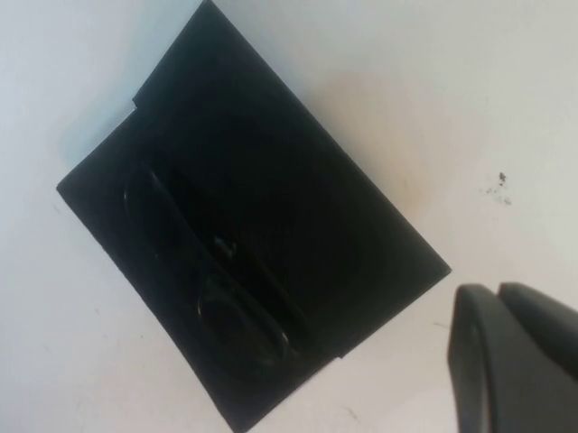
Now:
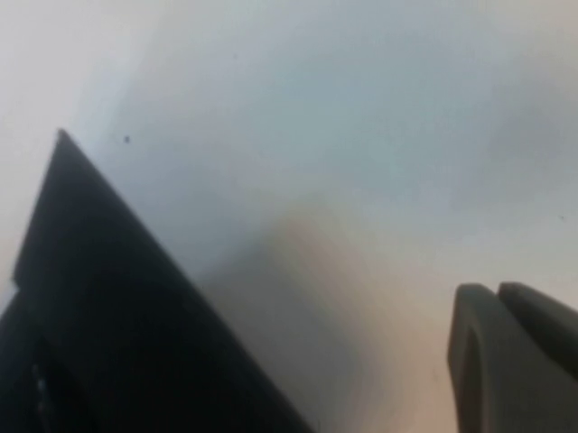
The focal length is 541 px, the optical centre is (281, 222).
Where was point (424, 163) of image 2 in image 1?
[418, 76]
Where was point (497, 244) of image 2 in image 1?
[454, 125]
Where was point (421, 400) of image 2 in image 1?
[399, 209]
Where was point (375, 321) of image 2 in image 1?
[377, 165]
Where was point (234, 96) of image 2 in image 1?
[297, 18]
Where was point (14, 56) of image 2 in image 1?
out of view
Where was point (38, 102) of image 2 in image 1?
out of view
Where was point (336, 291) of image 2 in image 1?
[354, 147]
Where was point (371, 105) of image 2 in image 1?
[390, 37]
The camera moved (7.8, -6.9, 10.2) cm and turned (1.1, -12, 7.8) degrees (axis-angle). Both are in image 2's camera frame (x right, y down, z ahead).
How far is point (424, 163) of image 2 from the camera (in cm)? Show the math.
In image 1: (418, 76)
Lens distortion: small
With the camera's turn undone = (418, 76) rotated by (-1.1, 12, -7.8) degrees = (523, 50)
Disparity in y = 50 - 163 = -113 px
Pixels from centre = 50 - 222 = -172 px
Depth = (focal length * move down - pixels from centre * move ahead) / disparity = (541 * (-6.9) - (-172) * 10.2) / (-113) = (-3732.9 - (-1754.4)) / (-113) = -1978.5 / (-113) = 17.5 cm
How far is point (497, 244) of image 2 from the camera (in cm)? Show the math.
In image 1: (454, 125)
Lens distortion: small
With the camera's turn undone = (454, 125) rotated by (-1.1, 12, -7.8) degrees = (572, 94)
Disparity in y = 94 - 244 = -150 px
Pixels from centre = 94 - 222 = -128 px
Depth = (focal length * move down - pixels from centre * move ahead) / disparity = (541 * (-6.9) - (-128) * 10.2) / (-150) = (-3732.9 - (-1305.6)) / (-150) = -2427.3 / (-150) = 16.2 cm
